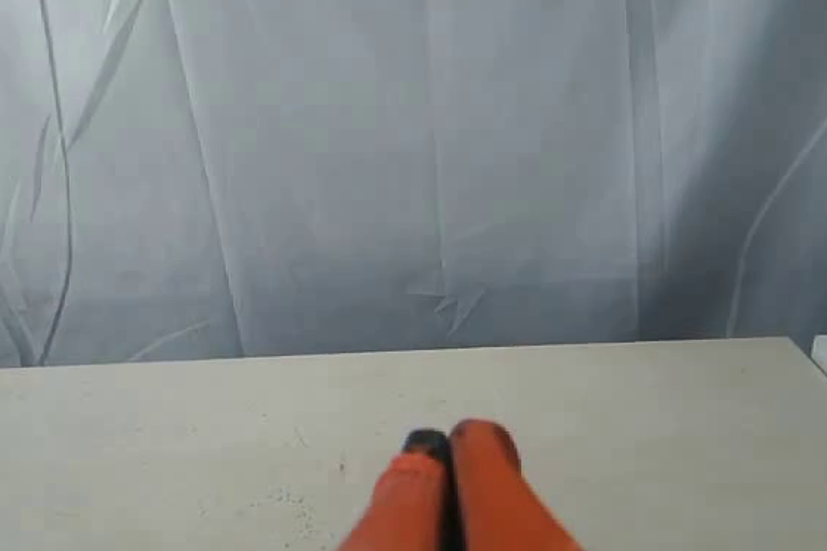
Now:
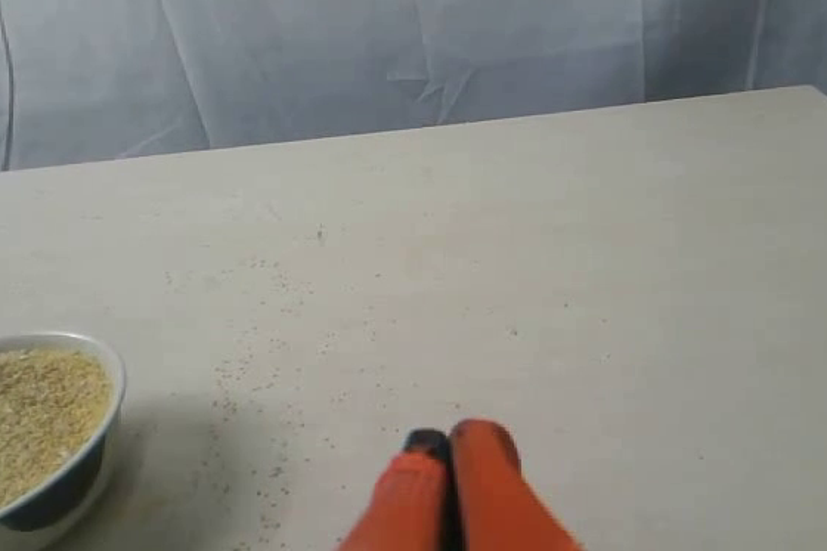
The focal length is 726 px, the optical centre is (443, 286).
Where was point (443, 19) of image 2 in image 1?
[462, 248]
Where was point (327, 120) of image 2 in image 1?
[350, 322]
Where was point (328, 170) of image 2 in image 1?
[351, 392]
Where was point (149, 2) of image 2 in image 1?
[204, 218]
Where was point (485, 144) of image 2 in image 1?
[494, 374]
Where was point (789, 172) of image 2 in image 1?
[767, 436]
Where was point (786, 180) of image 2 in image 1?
[764, 446]
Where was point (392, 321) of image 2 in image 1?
out of view
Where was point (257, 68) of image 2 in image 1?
[292, 276]
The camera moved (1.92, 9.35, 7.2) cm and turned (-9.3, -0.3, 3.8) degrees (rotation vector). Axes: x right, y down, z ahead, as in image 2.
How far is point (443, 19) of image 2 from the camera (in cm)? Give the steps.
In image 1: (462, 248)
Lens distortion: small
With the camera's turn undone = (462, 248) rotated by (9.3, 0.3, -3.8) degrees = (460, 126)
Disparity in y = 126 - 19 = 107 px
Pixels from centre = 126 - 286 = -160 px
Depth = (focal length * move down - pixels from centre * move ahead) / disparity = (726 * 9.35 - (-160) * 7.2) / 107 = (6788.1 - (-1152)) / 107 = 7940.1 / 107 = 74.2 cm
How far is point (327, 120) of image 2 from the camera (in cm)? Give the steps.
In image 1: (350, 322)
Lens distortion: small
With the camera's turn undone = (350, 322) rotated by (9.3, 0.3, -3.8) degrees = (352, 210)
Disparity in y = 210 - 120 = 90 px
Pixels from centre = 210 - 286 = -76 px
Depth = (focal length * move down - pixels from centre * move ahead) / disparity = (726 * 9.35 - (-76) * 7.2) / 90 = (6788.1 - (-547.2)) / 90 = 7335.3 / 90 = 81.5 cm
